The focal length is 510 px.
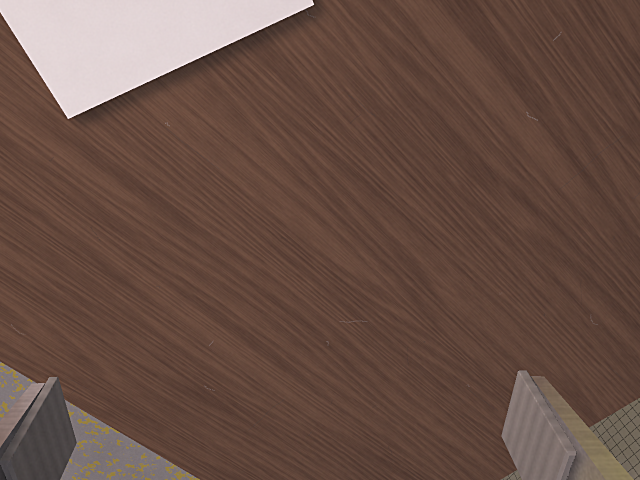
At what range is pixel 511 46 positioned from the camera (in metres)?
0.182

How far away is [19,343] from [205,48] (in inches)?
6.38

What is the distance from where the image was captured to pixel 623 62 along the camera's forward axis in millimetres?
187

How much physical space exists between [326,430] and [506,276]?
0.398ft

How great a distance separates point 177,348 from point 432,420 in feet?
0.446

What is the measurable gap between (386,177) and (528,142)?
0.182 ft

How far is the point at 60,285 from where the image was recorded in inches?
8.52

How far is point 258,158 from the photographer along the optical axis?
0.195 meters

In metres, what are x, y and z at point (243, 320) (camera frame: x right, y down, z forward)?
(-0.035, 0.037, 0.230)

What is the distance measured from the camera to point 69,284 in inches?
8.52

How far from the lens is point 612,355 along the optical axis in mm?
251

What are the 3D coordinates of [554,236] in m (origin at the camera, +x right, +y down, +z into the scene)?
(0.099, -0.001, 0.219)

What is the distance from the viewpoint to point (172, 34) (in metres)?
0.171

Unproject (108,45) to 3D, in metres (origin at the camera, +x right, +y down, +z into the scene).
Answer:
(-0.073, -0.067, 0.171)

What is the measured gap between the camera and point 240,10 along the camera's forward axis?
16.9 centimetres

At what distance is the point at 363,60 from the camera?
0.181 m
